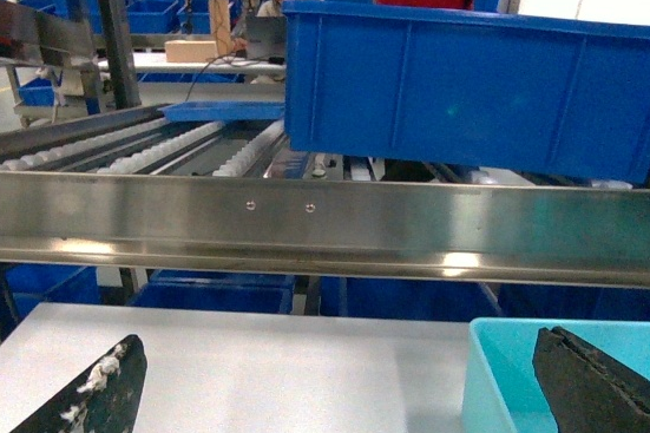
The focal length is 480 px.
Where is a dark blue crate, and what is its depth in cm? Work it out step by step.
Position in the image: (585, 116)
Edges: (468, 165), (481, 13)
Span in the image = sqrt((481 - 468)^2 + (165 - 13)^2) = 153 px
Real span: about 17.2 cm
Depth = focal length * real span / span in the image = 480 * 17.2 / 153 = 54.0 cm
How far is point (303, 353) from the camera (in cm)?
51.2
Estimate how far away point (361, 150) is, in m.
0.595
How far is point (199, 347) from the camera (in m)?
0.521
